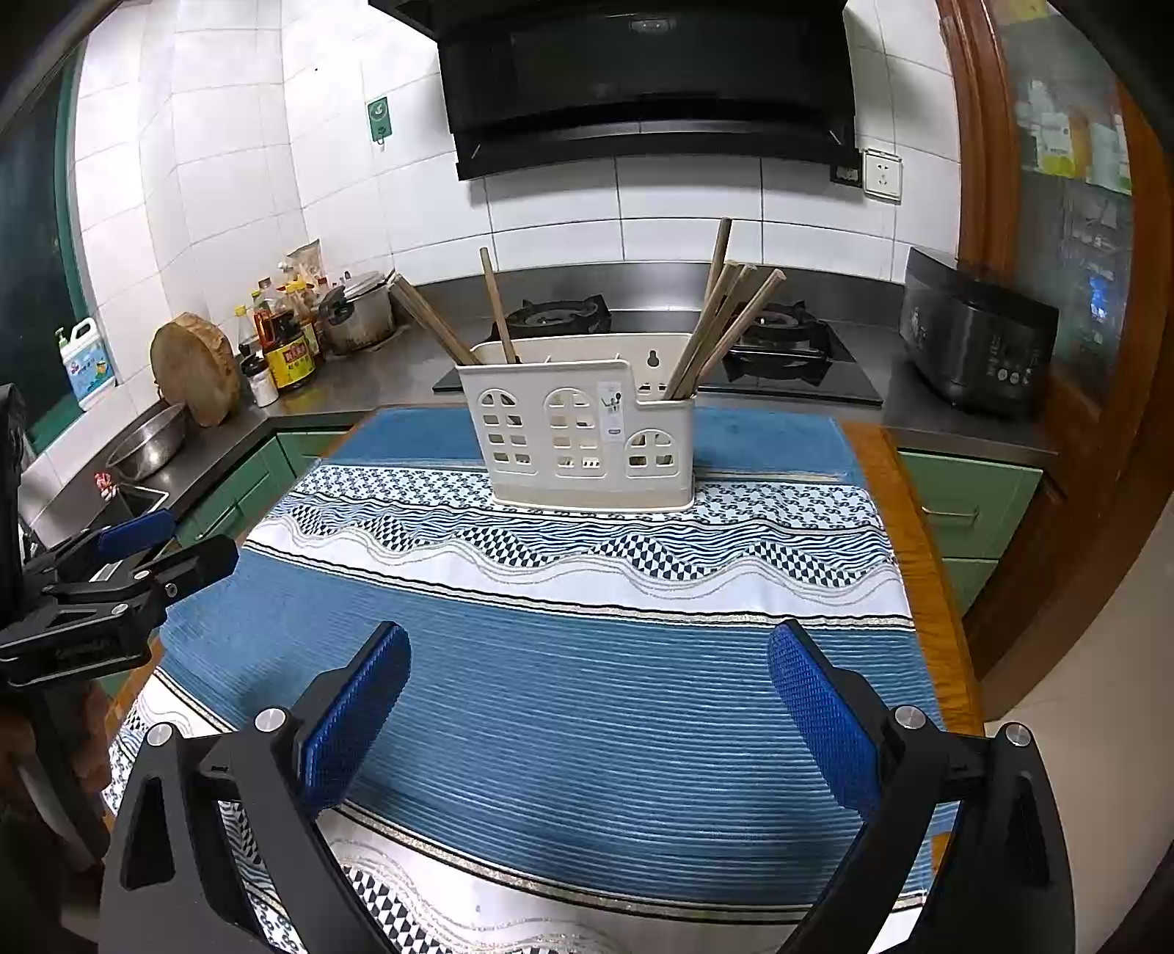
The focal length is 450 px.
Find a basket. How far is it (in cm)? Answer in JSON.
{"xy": [564, 435], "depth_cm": 36.4}
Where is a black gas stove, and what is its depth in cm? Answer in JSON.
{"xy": [789, 356], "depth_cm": 70.3}
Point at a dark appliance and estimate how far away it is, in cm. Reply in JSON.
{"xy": [588, 316], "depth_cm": 81.5}
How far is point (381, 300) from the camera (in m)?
1.029
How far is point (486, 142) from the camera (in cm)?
78.6
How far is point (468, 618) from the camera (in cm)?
32.4
